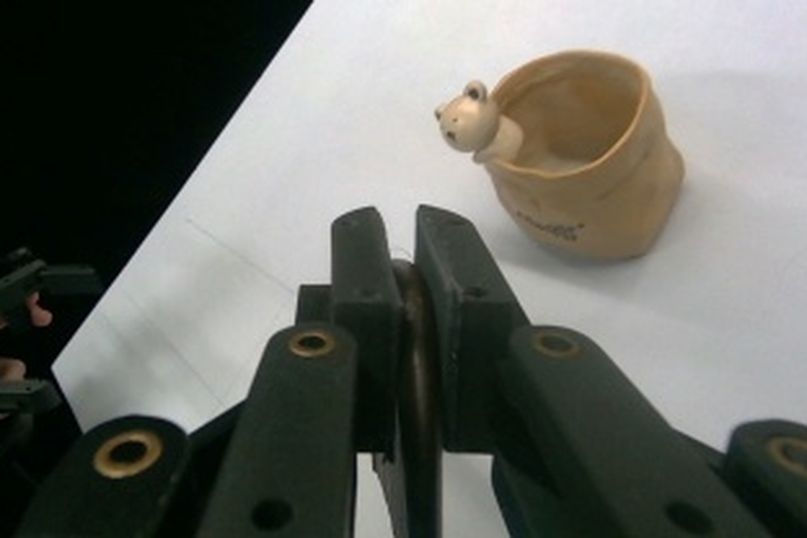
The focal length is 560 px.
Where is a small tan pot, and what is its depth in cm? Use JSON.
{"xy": [588, 182], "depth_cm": 22.3}
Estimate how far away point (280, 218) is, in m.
0.462
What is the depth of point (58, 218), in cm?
111.5
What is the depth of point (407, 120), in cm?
42.6
